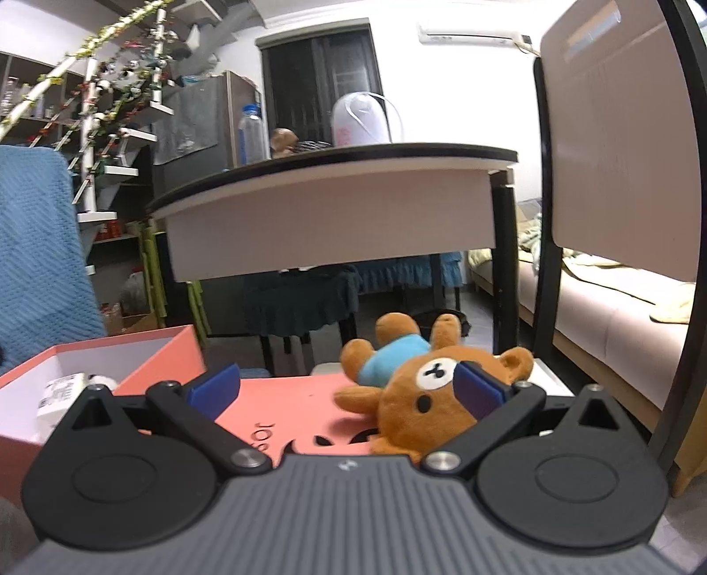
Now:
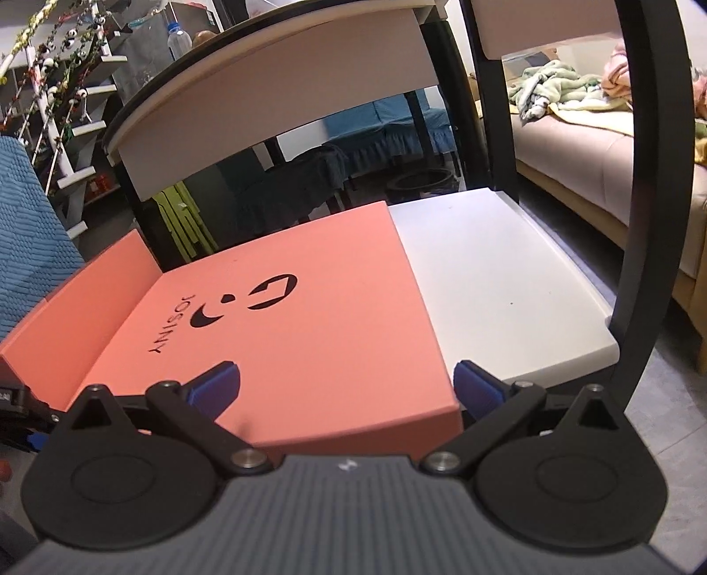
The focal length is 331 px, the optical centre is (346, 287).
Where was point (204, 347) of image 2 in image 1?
hidden
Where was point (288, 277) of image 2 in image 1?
hidden
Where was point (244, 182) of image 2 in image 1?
[261, 281]
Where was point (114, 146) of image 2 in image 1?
[164, 215]
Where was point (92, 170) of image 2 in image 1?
[114, 216]
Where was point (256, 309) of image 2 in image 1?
hidden
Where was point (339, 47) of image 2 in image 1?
[418, 195]
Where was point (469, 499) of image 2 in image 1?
on the gripper
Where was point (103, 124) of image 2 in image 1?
[134, 173]
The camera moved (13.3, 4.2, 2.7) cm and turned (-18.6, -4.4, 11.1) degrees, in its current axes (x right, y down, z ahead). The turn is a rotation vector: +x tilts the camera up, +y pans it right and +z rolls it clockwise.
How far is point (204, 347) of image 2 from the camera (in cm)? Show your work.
Same point in image 1: hidden, so can't triangulate
Estimated depth ≈ 22.1 cm
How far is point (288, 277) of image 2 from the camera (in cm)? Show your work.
Same point in image 1: hidden, so can't triangulate
Estimated depth ≈ 27.3 cm
